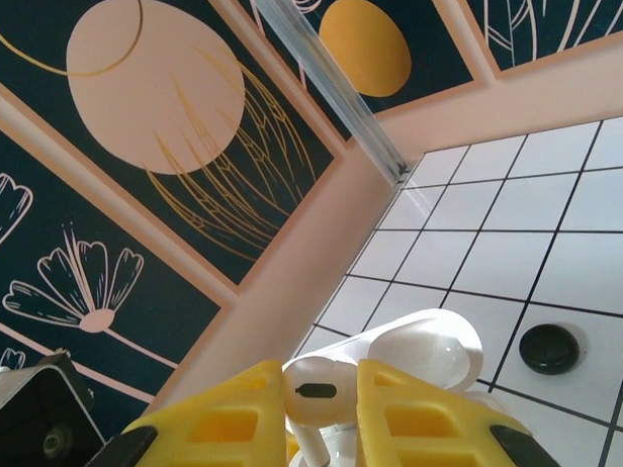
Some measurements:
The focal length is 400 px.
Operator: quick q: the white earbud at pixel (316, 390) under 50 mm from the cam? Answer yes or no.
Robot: No
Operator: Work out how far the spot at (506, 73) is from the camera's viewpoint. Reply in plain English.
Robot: I'd estimate 567 mm.
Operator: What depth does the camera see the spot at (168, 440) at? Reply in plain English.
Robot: Approximately 60 mm.
